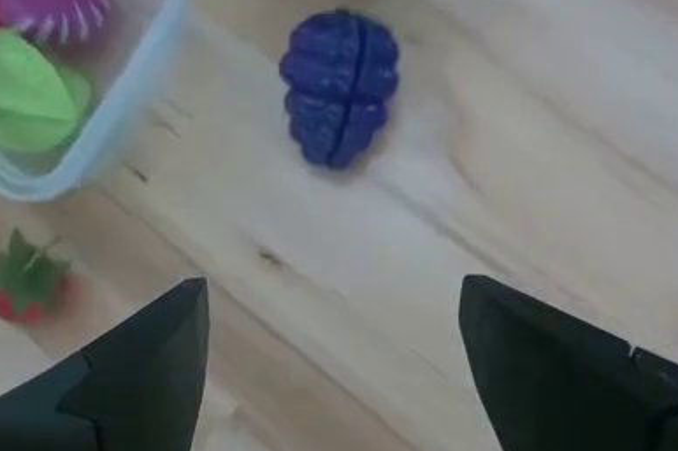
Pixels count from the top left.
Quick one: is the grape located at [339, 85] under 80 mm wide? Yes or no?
Yes

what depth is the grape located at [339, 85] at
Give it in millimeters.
~218 mm

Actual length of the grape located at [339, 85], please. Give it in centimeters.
~6.3 cm

